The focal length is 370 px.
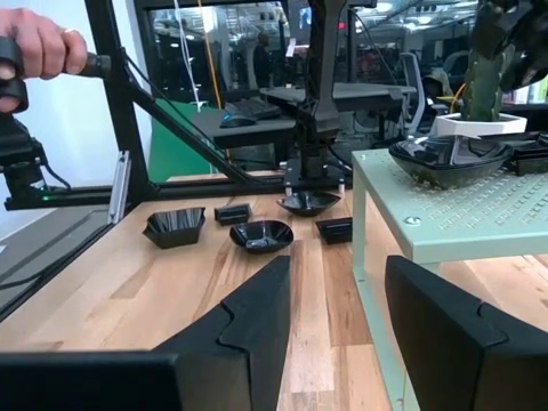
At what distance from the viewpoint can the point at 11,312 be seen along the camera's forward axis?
447mm

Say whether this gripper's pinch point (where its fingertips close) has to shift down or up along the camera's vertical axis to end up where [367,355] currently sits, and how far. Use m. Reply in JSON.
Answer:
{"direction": "down", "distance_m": 0.112}

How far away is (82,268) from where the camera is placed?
533mm

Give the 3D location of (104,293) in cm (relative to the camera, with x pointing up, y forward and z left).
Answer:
(-10.7, 46.4, 20.3)

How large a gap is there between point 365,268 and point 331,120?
343 mm

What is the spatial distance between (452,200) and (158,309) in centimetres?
32.7

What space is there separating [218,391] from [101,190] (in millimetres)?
861

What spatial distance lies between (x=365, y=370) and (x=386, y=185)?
154mm

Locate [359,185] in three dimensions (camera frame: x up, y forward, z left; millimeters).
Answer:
(21, 386, -90)

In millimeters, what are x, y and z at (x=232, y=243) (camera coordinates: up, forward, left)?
(-56, 559, 60)

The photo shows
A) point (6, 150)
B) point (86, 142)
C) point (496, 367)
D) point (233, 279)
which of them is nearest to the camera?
point (496, 367)

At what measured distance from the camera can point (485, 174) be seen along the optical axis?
0.253 metres

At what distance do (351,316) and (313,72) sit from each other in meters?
0.461

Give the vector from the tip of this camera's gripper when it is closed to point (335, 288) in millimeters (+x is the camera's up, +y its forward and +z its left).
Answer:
(-75, 314, -51)

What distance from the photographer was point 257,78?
11.474ft

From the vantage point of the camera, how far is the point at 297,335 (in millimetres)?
354

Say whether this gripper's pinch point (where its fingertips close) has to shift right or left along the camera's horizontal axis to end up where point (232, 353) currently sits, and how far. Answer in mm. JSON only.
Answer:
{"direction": "left", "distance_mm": 25}

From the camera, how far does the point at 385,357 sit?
0.313m

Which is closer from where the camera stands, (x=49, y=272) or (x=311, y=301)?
(x=311, y=301)

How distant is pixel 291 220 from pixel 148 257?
0.224 metres

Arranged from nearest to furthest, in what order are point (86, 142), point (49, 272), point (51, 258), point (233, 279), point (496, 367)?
point (496, 367) < point (233, 279) < point (49, 272) < point (51, 258) < point (86, 142)

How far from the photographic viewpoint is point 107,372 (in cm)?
3.7

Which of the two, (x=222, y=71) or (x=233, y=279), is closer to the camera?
(x=233, y=279)

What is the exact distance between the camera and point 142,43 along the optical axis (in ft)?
11.262

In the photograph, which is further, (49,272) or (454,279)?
(49,272)

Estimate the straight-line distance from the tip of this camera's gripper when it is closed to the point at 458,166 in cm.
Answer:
17.4

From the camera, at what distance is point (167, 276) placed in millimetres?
487
